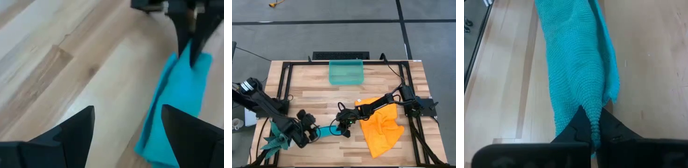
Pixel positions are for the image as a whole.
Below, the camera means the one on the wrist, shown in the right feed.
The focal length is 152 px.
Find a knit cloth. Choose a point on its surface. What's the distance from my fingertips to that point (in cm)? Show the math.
Where the fingertips would meet: at (587, 110), depth ~ 10.9 cm
Knit cloth: at (579, 61), depth ~ 11.5 cm
Forward = object depth - fingertip depth = 11.5 - 10.9 = 0.6 cm
Right of the fingertips ~ -0.5 cm
Down from the fingertips ~ -3.6 cm
Total distance = sqrt(forward**2 + right**2 + down**2) = sqrt(0.6**2 + (-0.5)**2 + (-3.6)**2) = 3.7 cm
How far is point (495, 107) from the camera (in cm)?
18.3
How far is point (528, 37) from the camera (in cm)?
20.0
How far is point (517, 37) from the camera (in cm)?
21.1
